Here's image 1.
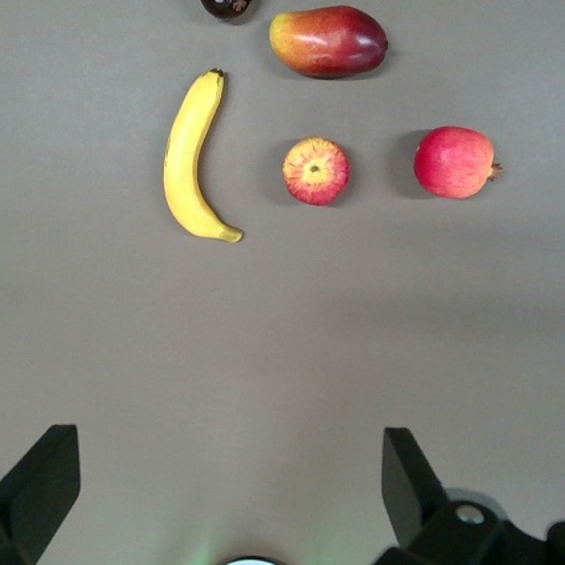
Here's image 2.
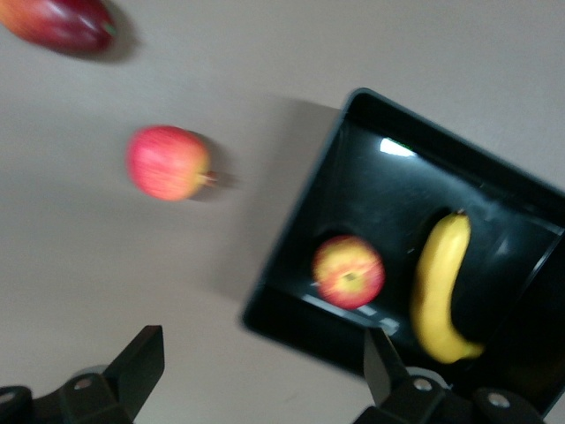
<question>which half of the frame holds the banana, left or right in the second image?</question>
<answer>right</answer>
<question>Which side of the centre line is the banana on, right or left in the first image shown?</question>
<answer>left</answer>
